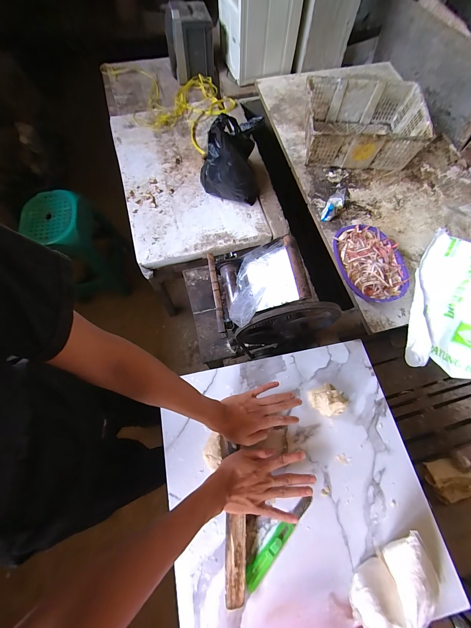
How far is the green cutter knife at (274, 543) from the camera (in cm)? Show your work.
Edges: (309, 497), (248, 594)
Real size across the line of sight ~ 21.3 cm
Size in the image = sqrt((309 - 248)**2 + (594 - 497)**2) = 115 px
Focal length ~ 250 px
Depth = focal length * real size / size in the image = 250 * 21.3 / 115 = 46.3 cm
